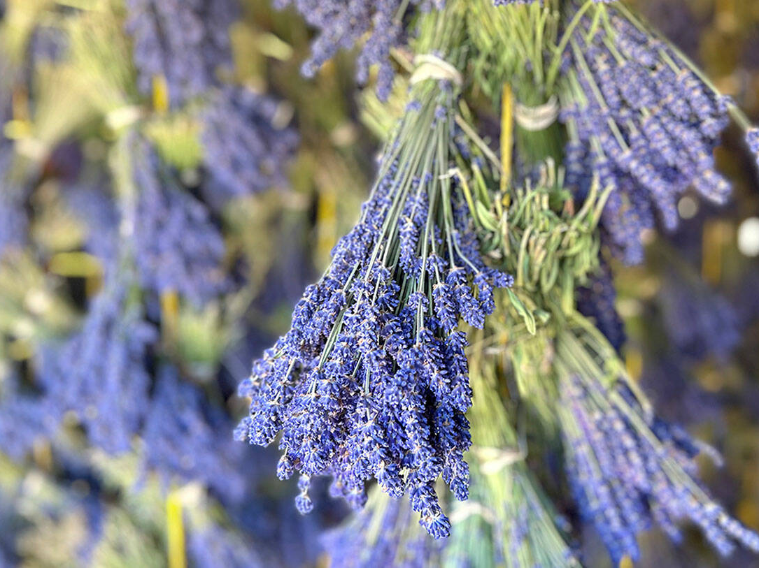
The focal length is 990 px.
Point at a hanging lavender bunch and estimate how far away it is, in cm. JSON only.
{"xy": [387, 328], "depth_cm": 69.5}
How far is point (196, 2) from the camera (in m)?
1.120
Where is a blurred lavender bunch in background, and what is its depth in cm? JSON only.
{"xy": [643, 125], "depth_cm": 80.9}
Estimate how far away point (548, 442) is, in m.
0.926
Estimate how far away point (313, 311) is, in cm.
71.5
